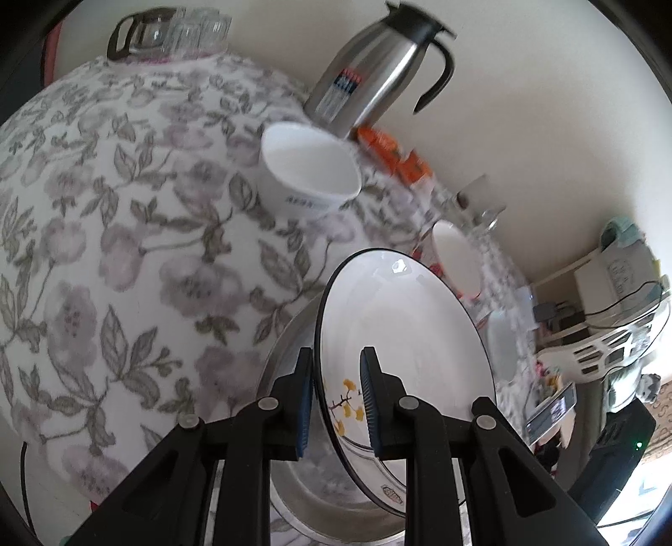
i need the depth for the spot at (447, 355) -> Roughly 20.4cm.
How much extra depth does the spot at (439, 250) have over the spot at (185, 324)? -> Roughly 11.5cm.
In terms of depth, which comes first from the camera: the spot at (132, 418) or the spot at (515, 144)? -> The spot at (132, 418).
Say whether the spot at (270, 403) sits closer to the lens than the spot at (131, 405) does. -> Yes.
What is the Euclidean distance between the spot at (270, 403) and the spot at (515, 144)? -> Roughly 64.8cm.
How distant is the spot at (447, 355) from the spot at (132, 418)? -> Roughly 26.4cm.
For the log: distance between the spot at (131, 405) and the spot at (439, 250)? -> Roughly 35.2cm.
